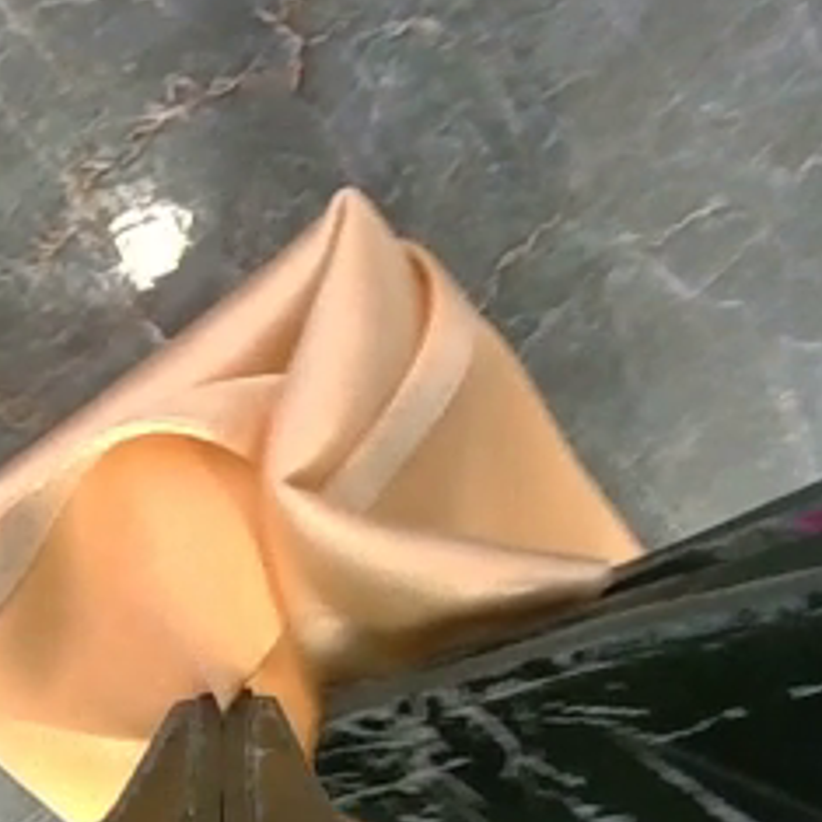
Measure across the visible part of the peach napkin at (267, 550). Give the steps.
Actual span ≈ 7.5 cm
Endpoints: (2, 761), (512, 357)
Span in pixels = √((512 − 2)² + (761 − 357)²) = 651 px
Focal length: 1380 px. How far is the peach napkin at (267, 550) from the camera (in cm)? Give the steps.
Depth = focal length × actual span / span in pixels = 1380 × 7.5 / 651 = 15.9 cm
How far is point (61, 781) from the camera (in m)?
0.157
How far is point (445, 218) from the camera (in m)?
0.176
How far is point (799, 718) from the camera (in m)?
0.110
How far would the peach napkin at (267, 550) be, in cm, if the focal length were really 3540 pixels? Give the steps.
Depth = focal length × actual span / span in pixels = 3540 × 7.5 / 651 = 40.8 cm
